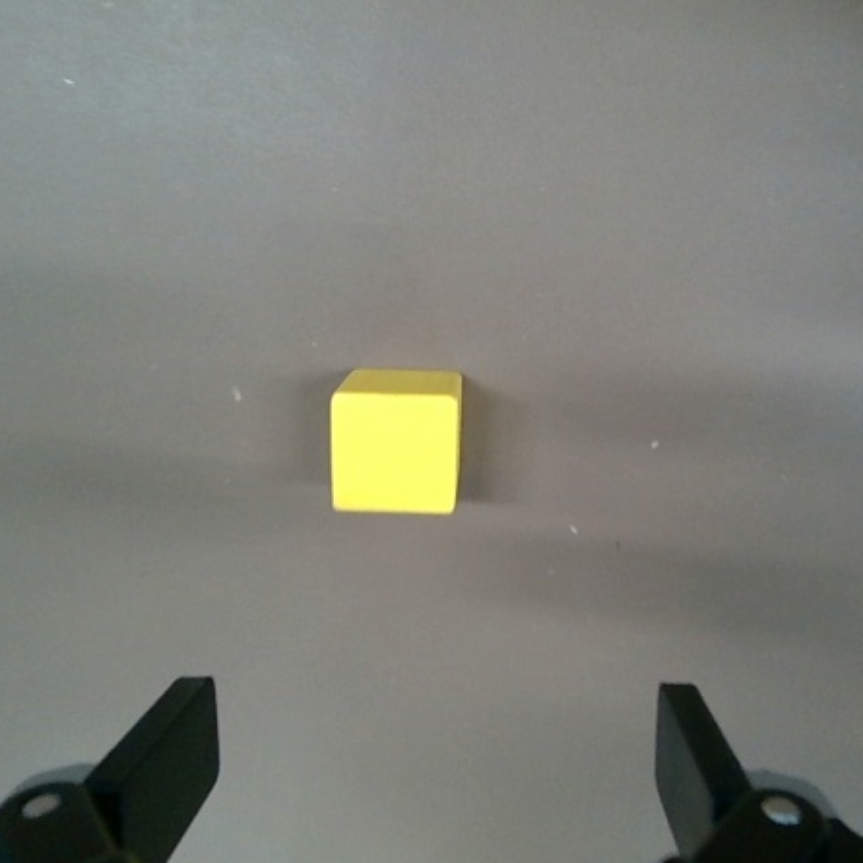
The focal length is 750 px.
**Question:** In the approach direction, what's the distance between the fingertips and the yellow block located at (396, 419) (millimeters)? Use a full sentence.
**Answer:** Moving straight along its axis, the tool tip reaches the level of the yellow block located at (396, 419) after 137 mm.

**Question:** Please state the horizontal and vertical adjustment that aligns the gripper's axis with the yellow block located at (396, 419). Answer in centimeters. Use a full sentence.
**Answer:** To center the yellow block located at (396, 419) on the tool axis, the gripper moves 2.6 cm to the left and 4.7 cm up.

